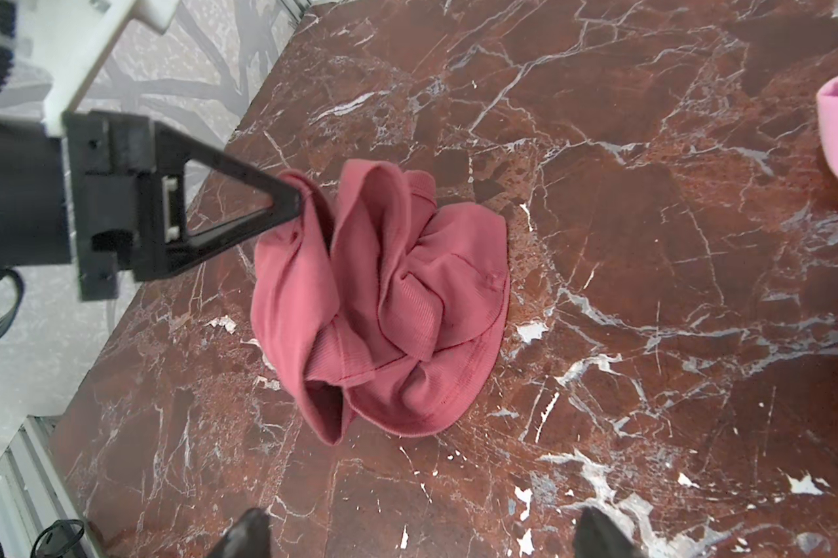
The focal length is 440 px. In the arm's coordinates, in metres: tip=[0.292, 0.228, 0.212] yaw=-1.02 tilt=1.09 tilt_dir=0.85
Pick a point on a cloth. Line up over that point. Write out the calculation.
Cloth: pixel (378, 312)
Going straight down, the gripper lands at: (591, 547)
Offset right in the picture: about -0.103 m
Offset up in the picture: about 0.132 m
Picture right, in the arm's axes = (cos(yaw), sin(yaw)) = (cos(-1.02), sin(-1.02)) = (0.523, -0.852)
Picture up, in the arm's axes = (-sin(yaw), cos(yaw)) = (0.852, 0.523)
Move = offset right * picture right + offset up * picture up = -0.103 * (0.523, -0.852) + 0.132 * (0.852, 0.523) = (0.059, 0.157) m
New position = tip + move = (0.292, 0.228) + (0.059, 0.157) = (0.351, 0.385) m
Length of the move = sqrt(0.059^2 + 0.157^2) = 0.168 m
Lined up before moving (within 0.02 m)? 0.168 >= 0.02, so no
